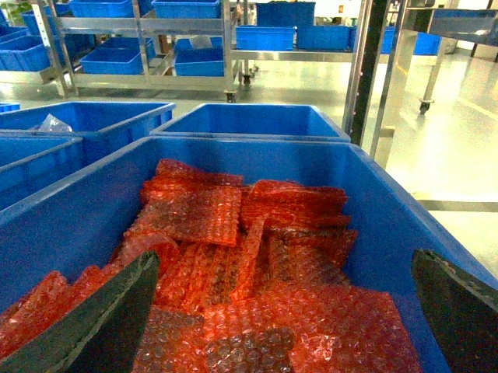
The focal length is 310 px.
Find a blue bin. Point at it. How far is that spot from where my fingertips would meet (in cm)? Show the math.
Where the fingertips would meet: pixel (282, 263), depth ≈ 10.1 cm
Blue bin: pixel (220, 120), depth ≈ 96.2 cm
Forward = object depth - fingertip depth = 96.2 - 10.1 = 86.1 cm
Right of the fingertips ≈ -11.5 cm
Down from the fingertips ≈ -24.8 cm
Distance = sqrt(forward^2 + right^2 + down^2) = sqrt(86.1^2 + (-11.5)^2 + (-24.8)^2) = 90.3 cm
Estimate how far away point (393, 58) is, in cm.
69.3
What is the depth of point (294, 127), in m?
0.958
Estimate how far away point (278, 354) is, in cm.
21.2
